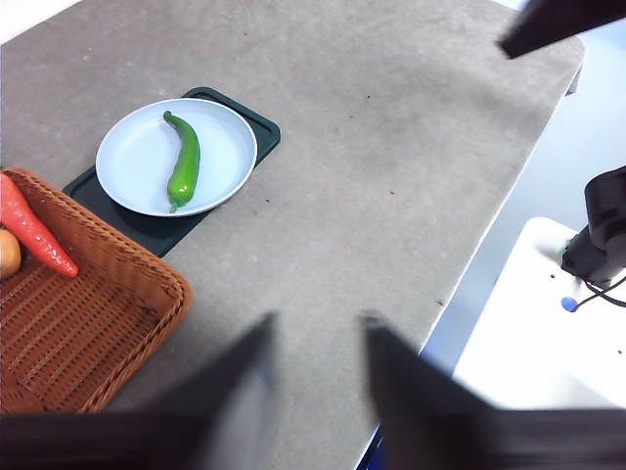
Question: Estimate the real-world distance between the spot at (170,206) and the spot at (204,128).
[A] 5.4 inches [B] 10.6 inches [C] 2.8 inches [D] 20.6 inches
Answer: [A] 5.4 inches

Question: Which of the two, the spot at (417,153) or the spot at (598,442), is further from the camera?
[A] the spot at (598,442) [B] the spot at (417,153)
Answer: [B] the spot at (417,153)

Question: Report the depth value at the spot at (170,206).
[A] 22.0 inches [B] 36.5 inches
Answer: [A] 22.0 inches

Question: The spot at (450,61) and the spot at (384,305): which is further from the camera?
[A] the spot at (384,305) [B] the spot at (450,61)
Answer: [B] the spot at (450,61)

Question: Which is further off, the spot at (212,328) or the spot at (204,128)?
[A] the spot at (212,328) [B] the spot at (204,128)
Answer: [B] the spot at (204,128)

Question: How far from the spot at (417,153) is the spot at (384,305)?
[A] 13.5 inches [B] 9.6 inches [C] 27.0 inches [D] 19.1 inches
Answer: [B] 9.6 inches

